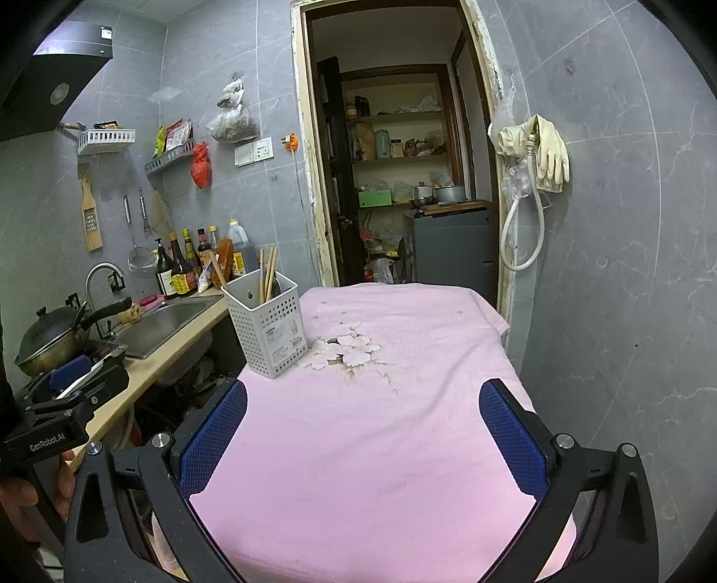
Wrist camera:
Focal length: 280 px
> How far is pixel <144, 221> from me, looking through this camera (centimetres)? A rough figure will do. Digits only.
91
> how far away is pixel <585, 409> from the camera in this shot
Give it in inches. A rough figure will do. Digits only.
22
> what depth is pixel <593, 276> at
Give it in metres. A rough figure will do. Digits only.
0.54
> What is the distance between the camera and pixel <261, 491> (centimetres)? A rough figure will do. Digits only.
25
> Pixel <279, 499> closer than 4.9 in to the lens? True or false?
false
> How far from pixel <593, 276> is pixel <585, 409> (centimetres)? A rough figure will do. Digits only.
38
